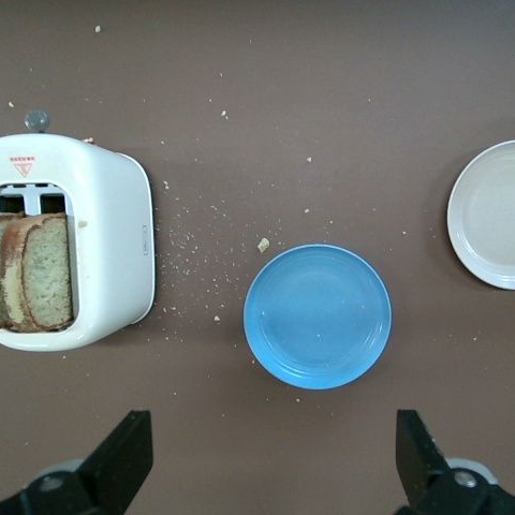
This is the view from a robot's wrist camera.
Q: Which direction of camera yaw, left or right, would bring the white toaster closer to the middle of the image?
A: left
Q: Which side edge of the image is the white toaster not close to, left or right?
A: right
